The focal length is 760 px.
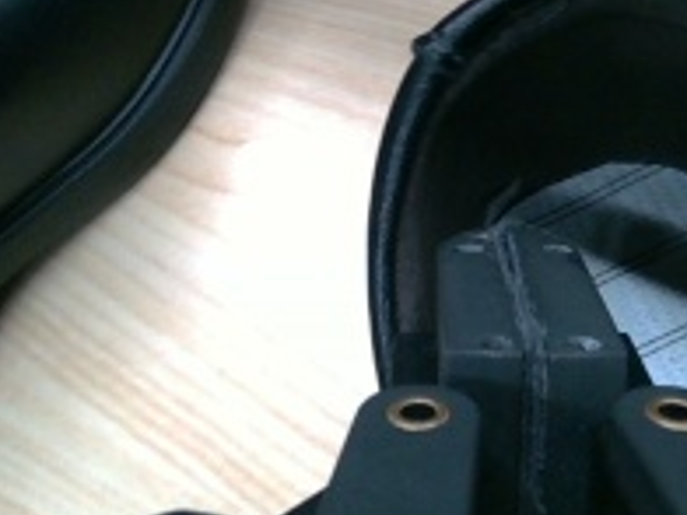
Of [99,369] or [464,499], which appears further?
[99,369]

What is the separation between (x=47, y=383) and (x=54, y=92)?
79 millimetres

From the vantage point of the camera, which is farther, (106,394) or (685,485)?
(106,394)

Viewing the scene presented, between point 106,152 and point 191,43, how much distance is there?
0.041 m

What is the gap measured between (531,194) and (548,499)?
10.9 cm

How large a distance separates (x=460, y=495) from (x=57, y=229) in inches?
7.61

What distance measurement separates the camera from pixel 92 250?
235 mm

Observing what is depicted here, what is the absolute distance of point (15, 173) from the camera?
21.1 cm

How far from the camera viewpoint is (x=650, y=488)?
6.1 cm

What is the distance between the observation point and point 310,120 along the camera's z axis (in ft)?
0.738

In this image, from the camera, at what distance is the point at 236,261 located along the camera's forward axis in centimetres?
21.4

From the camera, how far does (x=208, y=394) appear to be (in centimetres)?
19.9

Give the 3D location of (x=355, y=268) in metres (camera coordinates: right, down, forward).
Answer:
(0.004, 0.003, 0.198)

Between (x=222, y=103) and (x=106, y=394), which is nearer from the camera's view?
(x=106, y=394)

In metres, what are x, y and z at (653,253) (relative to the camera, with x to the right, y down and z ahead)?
(0.071, -0.001, 0.166)

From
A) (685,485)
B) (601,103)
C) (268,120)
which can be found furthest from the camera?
(268,120)

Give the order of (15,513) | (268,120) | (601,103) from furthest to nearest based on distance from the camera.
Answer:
(268,120) → (15,513) → (601,103)

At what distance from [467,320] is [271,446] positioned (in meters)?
0.115

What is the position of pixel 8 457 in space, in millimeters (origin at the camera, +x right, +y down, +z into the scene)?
(-88, 53, 215)

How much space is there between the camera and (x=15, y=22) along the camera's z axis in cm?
20.2

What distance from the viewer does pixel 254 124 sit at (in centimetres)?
23.2

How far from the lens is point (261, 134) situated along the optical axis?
23.0 centimetres
